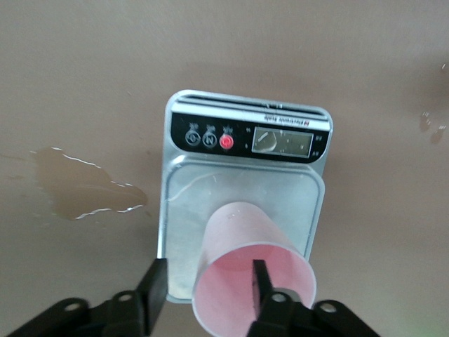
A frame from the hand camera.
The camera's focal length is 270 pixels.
- the spill near [83, 190] lateral offset from jaws: Left 128 mm.
- the spill near [83, 190] ahead of fingertips along the tool axis: 99 mm.
